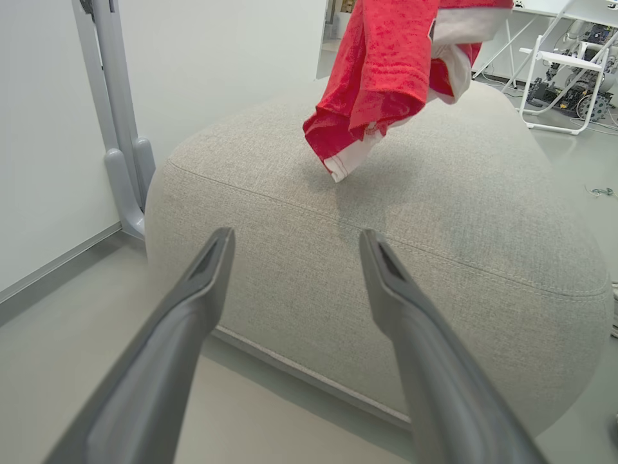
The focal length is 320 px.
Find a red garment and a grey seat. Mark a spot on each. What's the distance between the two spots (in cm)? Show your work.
Red garment: pixel (408, 49), depth ≈ 20.8 cm
Grey seat: pixel (451, 189), depth ≈ 33.8 cm
Difference in the image plane ≈ 12.5 cm
Depth difference = 33.8 − 20.8 = 13.0 cm
Total distance = √(difference in the image plane² + depth difference²) = √(12.5² + 13.0²) = 18.0 cm
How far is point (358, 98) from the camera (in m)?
0.242
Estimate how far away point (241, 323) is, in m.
0.412
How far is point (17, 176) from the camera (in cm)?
46.6
